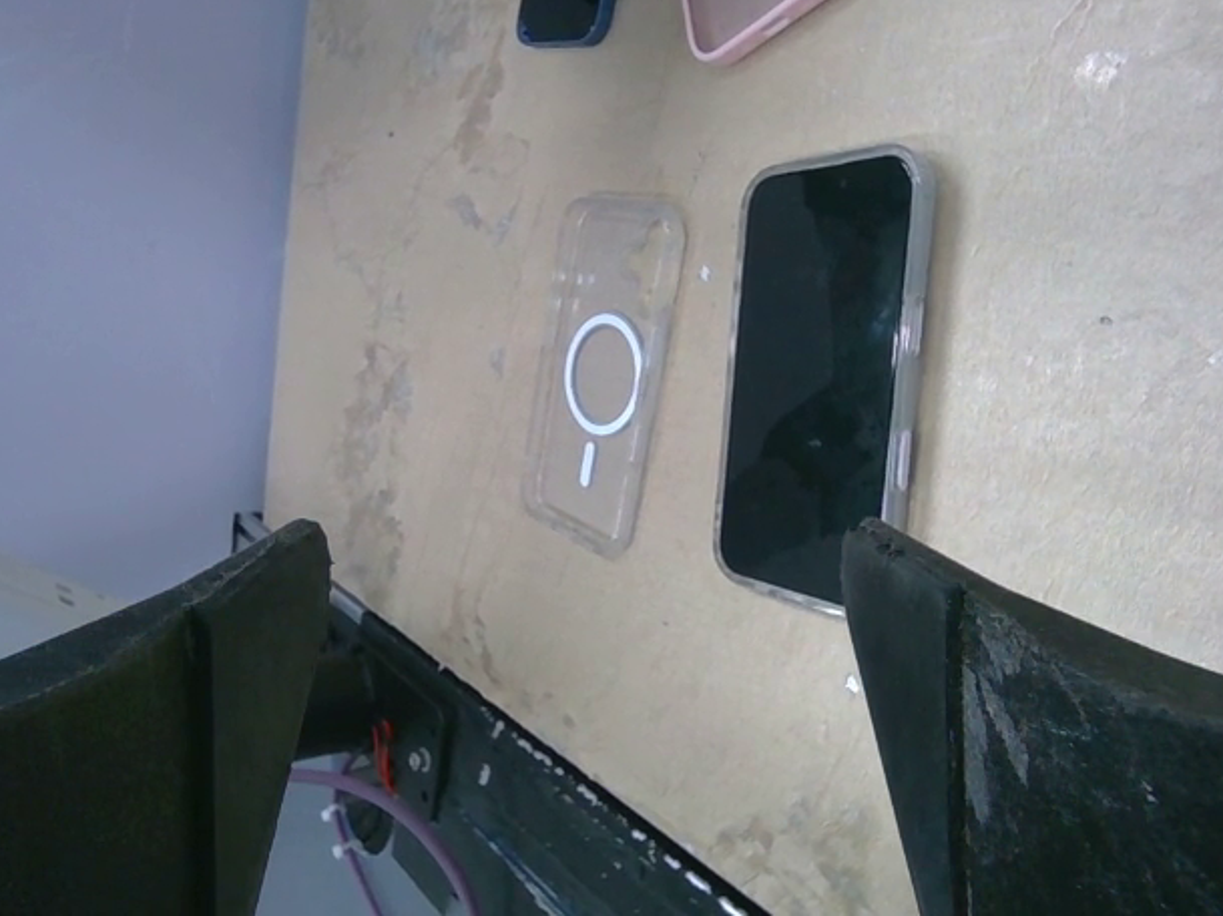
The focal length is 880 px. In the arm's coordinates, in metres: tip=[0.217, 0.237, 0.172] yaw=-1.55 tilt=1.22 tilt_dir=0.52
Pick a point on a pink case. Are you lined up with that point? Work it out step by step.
Pink case: at (736, 3)
Spot straight below the gripper: (1034, 527)
Offset right in the image ≈ -0.101 m
Offset up in the image ≈ 0.201 m
Image right, in the arm's axes = (cos(yaw), sin(yaw)) = (cos(-1.55), sin(-1.55)) = (0.021, -1.000)
Image up, in the arm's axes = (-sin(yaw), cos(yaw)) = (1.000, 0.021)
Move = offset right · image right + offset up · image up = -0.101 · (0.021, -1.000) + 0.201 · (1.000, 0.021) = (0.199, 0.105) m
New position = tip + move = (0.217, 0.237) + (0.199, 0.105) = (0.416, 0.342) m
Distance to move = √(0.199² + 0.105²) = 0.225 m
Lined up (within 0.02 m)? 0.225 ≥ 0.02, so no
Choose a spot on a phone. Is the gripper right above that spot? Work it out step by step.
Phone: at (824, 384)
Spot straight below the gripper: (1034, 527)
Offset right in the image ≈ -0.061 m
Offset up in the image ≈ 0.046 m
Image right, in the arm's axes = (cos(yaw), sin(yaw)) = (cos(-1.55), sin(-1.55)) = (0.021, -1.000)
Image up, in the arm's axes = (-sin(yaw), cos(yaw)) = (1.000, 0.021)
Move = offset right · image right + offset up · image up = -0.061 · (0.021, -1.000) + 0.046 · (1.000, 0.021) = (0.045, 0.062) m
New position = tip + move = (0.217, 0.237) + (0.045, 0.062) = (0.262, 0.299) m
Distance to move = √(0.045² + 0.062²) = 0.077 m
Lined up (within 0.02 m)? 0.077 ≥ 0.02, so no
